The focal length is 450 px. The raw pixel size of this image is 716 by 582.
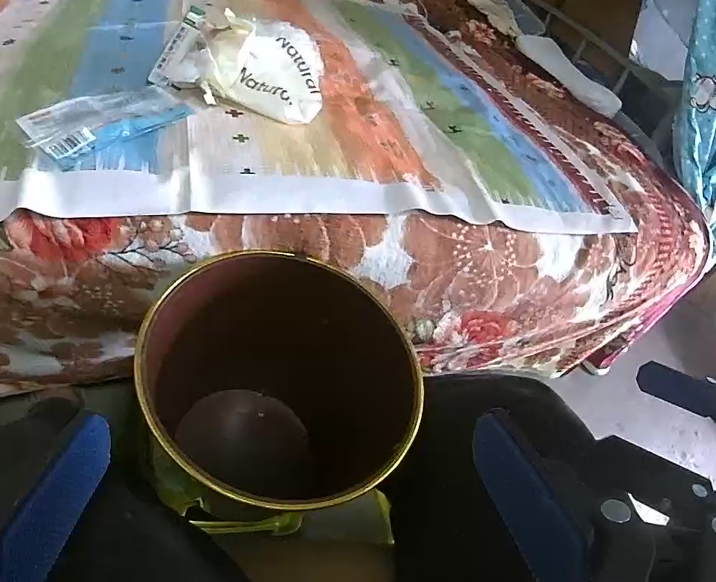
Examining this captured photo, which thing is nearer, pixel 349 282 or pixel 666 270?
pixel 349 282

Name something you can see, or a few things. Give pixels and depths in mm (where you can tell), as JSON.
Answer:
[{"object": "floral blanket", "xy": [28, 306], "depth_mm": 375}, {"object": "small crumpled carton", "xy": [185, 45], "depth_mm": 439}, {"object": "clear blue plastic packet", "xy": [97, 126]}]

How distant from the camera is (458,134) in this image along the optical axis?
25.04 inches

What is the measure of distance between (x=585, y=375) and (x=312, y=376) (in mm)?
1037

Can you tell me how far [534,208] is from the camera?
1.913ft

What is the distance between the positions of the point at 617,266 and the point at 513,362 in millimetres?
317

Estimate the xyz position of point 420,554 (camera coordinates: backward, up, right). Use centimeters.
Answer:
(-35.4, -23.4, 6.4)

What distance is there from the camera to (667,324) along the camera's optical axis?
1.66 m

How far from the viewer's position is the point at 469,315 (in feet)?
1.96

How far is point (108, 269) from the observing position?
0.37 metres

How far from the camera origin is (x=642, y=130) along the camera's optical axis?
39.18 inches

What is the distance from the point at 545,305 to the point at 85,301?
0.61 metres

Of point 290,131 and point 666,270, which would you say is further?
point 666,270

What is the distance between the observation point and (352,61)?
2.291 ft

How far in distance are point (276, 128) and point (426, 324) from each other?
30.6 cm

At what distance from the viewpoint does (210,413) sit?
55.2 cm

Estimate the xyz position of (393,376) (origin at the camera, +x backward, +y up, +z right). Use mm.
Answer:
(-429, -82, 35)
